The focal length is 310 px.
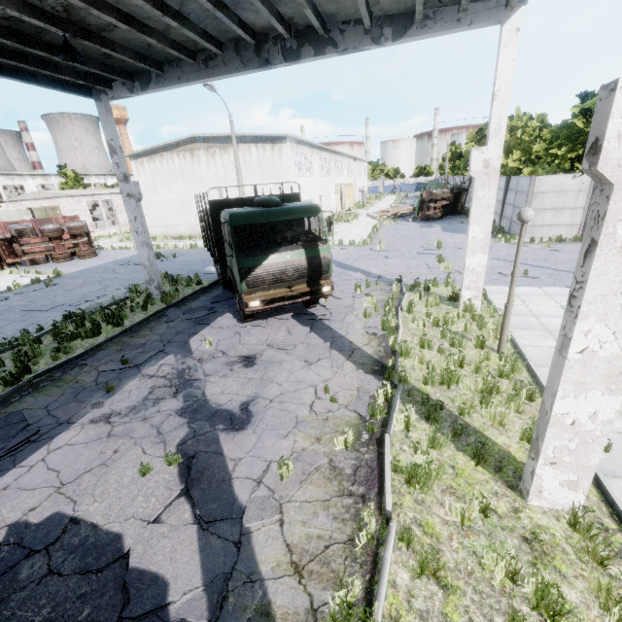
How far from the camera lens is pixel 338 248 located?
2156 cm

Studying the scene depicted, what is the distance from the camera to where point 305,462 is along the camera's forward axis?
510 cm

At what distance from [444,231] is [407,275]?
1273cm

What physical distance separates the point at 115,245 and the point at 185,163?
10739 millimetres

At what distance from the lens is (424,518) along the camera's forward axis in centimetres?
419

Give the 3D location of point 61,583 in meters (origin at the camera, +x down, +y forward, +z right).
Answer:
(3.31, 3.78, -3.03)

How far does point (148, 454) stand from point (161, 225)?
31.5 metres

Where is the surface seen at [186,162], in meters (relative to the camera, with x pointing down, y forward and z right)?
(-13.69, 28.73, -11.54)

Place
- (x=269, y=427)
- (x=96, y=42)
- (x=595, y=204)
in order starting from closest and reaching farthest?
(x=595, y=204)
(x=269, y=427)
(x=96, y=42)

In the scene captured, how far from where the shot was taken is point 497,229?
22500mm

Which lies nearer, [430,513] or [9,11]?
[430,513]

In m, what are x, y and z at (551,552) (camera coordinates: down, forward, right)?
(2.88, 3.71, 2.87)

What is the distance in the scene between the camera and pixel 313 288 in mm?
9562

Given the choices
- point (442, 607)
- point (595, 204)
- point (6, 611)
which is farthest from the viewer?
point (6, 611)

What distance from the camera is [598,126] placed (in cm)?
275

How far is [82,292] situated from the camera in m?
15.9

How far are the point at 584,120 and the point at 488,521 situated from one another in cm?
2464

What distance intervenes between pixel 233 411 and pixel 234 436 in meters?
0.74

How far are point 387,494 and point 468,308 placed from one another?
7.51 meters

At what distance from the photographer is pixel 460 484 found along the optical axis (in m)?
4.61

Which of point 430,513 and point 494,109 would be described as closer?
point 430,513

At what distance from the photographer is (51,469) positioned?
213 inches
